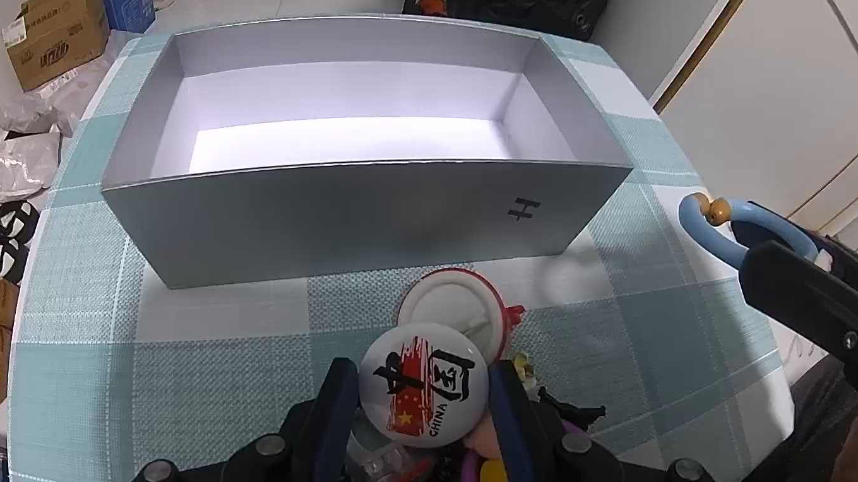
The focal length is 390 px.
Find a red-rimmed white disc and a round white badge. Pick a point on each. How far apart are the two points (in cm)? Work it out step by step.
Red-rimmed white disc: pixel (453, 304), depth ≈ 13.5 cm
Round white badge: pixel (425, 392), depth ≈ 11.3 cm
Offset in the image plane ≈ 2.7 cm
Depth offset = 13.5 - 11.3 = 2.2 cm
Total distance = sqrt(offset in the image plane^2 + depth offset^2) = sqrt(2.7^2 + 2.2^2) = 3.5 cm
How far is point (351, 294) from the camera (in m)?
0.15
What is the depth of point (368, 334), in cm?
14.4
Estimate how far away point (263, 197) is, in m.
0.10
